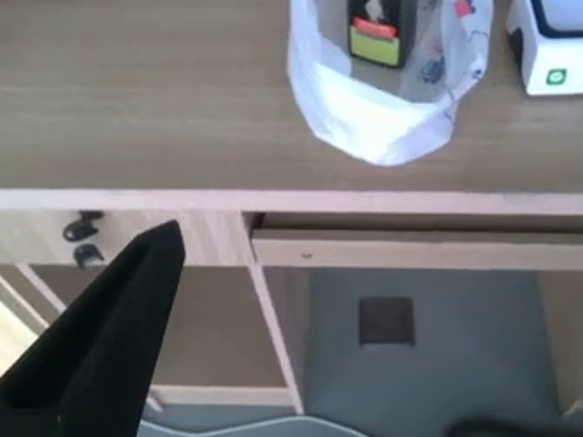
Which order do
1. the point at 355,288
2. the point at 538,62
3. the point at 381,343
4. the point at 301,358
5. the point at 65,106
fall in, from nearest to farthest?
1. the point at 538,62
2. the point at 65,106
3. the point at 301,358
4. the point at 381,343
5. the point at 355,288

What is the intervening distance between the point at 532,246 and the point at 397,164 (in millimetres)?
178

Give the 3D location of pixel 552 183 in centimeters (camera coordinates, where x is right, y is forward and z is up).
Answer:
(22.1, 47.1, 3.0)

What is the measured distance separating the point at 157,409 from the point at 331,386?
13.16 inches

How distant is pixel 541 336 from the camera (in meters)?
1.115

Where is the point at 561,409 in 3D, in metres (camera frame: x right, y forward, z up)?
(0.508, 1.017, -0.361)

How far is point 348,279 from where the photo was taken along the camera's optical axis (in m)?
1.250

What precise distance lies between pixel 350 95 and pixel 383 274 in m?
0.849

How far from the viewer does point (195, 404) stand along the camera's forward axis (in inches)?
43.72

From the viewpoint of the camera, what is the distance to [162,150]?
0.531 metres

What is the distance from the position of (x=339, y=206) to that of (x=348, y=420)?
0.692 metres

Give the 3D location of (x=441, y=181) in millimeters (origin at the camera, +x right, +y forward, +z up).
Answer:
(128, 481, 31)

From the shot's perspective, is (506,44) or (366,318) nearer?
(506,44)

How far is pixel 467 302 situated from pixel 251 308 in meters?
0.457

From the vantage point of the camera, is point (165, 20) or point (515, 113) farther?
point (165, 20)

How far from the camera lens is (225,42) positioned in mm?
620

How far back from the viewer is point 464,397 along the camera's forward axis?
1.059 metres

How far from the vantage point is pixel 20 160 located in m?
0.537

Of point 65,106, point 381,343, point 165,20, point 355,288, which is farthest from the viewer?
point 355,288

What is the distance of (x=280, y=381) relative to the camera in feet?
3.251

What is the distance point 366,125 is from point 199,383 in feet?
2.347

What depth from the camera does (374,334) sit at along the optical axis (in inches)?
45.15

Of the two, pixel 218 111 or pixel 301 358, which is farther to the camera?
pixel 301 358
